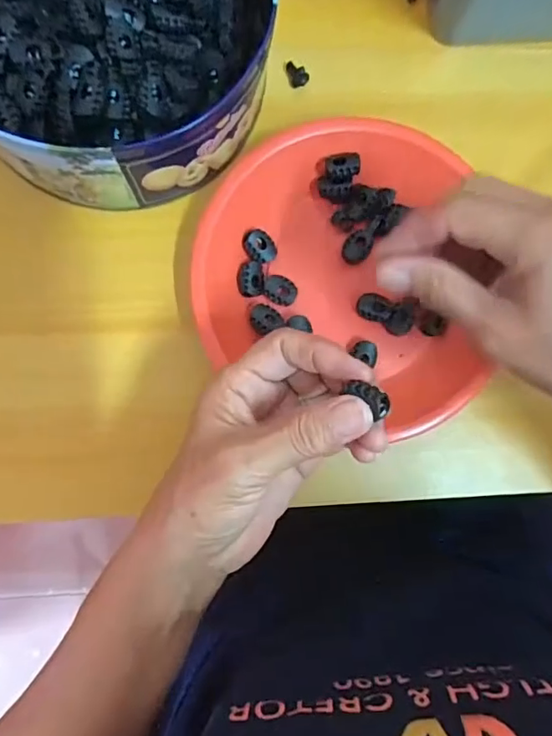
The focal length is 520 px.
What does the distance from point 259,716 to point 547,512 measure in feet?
1.068

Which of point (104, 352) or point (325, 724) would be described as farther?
point (104, 352)

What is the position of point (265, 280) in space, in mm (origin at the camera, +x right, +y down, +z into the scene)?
(-7, -56, 332)

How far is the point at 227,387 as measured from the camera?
25.1 cm

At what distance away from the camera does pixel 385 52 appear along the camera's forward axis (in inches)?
14.26

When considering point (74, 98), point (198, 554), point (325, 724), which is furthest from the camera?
point (74, 98)

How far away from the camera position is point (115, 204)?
316mm

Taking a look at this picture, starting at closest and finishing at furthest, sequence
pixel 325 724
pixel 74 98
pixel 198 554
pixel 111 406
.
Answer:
pixel 325 724 < pixel 198 554 < pixel 74 98 < pixel 111 406

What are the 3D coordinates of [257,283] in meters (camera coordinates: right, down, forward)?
(-0.012, -0.053, 0.331)

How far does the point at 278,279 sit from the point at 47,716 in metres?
0.267

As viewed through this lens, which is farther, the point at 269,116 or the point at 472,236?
the point at 269,116

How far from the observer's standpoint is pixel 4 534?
2.990 ft

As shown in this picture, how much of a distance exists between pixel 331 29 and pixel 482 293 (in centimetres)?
23.8

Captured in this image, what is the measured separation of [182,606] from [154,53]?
290mm

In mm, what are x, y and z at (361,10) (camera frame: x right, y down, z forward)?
(58, -243, 354)

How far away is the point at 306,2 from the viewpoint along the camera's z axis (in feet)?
1.133

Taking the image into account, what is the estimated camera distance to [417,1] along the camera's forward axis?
1.168 ft

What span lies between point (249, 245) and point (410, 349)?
0.404 feet

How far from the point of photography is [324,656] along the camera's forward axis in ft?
1.044

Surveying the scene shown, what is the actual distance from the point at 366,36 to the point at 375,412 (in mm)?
281

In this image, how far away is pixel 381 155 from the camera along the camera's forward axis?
332 millimetres

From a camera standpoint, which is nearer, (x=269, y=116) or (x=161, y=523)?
(x=161, y=523)

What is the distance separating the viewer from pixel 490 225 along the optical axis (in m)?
0.220
